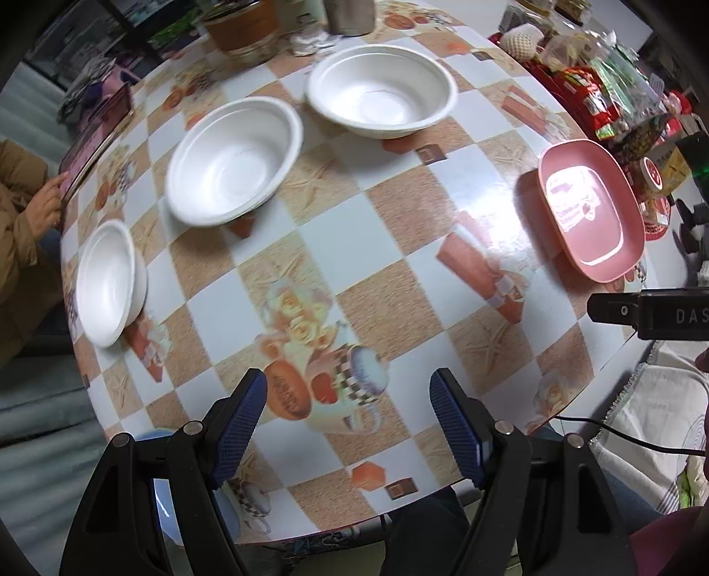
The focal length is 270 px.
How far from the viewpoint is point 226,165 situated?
0.238 m

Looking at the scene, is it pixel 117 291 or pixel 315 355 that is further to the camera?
pixel 117 291

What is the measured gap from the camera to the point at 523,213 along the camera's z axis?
209 millimetres

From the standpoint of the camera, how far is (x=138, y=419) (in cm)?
23.1

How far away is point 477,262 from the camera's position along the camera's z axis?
0.212 m

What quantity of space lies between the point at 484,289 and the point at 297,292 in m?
0.157

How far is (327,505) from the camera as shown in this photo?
20.6 cm

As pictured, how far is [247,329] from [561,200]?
33.4 centimetres

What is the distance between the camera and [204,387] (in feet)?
0.739

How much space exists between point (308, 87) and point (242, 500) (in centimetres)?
40.5

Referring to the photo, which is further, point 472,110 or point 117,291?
point 117,291

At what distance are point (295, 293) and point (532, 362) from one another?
0.719 feet

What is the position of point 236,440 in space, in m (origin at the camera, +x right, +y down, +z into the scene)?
(-0.038, 0.047, 0.079)

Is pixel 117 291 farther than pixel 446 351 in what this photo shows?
Yes

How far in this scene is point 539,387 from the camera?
197 mm

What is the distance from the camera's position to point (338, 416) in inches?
8.40

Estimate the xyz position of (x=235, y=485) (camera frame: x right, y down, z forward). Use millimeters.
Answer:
(-116, 188, 215)

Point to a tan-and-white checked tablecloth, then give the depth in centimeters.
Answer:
(399, 213), 22.0 centimeters
